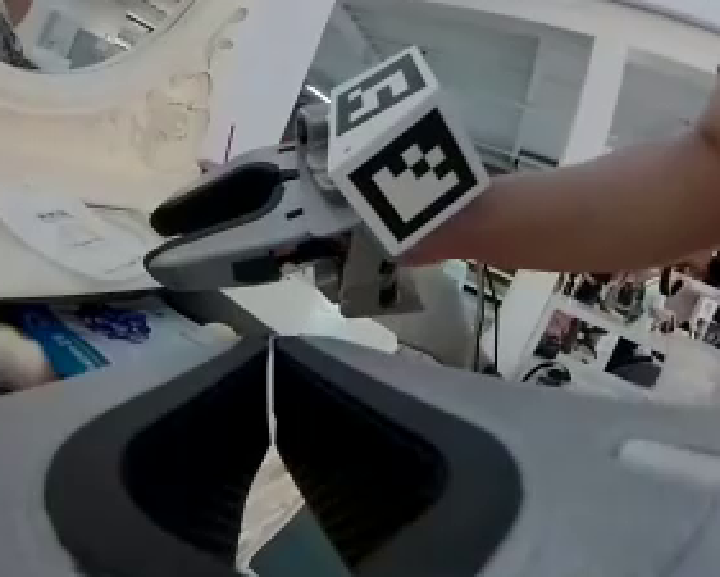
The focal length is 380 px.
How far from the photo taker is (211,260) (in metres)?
0.21

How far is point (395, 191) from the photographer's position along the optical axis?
0.598 ft

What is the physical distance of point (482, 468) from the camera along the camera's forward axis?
61mm

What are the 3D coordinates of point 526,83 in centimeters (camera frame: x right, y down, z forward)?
(177.1, -191.1, 348.7)

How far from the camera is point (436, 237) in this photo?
0.807ft

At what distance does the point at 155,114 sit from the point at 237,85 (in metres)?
0.20

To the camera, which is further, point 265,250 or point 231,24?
point 231,24

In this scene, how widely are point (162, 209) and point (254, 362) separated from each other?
173 mm

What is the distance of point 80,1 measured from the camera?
0.30 metres

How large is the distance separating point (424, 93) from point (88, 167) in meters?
0.47

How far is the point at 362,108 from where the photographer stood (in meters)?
0.18

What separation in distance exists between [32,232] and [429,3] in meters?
2.99

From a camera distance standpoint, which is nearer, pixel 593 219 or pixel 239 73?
pixel 593 219

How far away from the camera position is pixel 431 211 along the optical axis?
197 mm

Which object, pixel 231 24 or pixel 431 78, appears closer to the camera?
pixel 431 78

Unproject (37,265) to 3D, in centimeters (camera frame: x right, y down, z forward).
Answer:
(-22.4, 0.0, 22.1)

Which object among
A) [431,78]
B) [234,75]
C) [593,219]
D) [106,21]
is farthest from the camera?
[234,75]

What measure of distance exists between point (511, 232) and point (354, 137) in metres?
0.13

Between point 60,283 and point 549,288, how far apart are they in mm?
2651

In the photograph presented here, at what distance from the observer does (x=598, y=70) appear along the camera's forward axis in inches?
80.44

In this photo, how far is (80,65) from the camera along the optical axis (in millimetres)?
344

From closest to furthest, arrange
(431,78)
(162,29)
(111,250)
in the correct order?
(431,78)
(111,250)
(162,29)

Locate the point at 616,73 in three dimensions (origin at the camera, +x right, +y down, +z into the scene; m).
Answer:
(1.654, -1.161, 2.011)
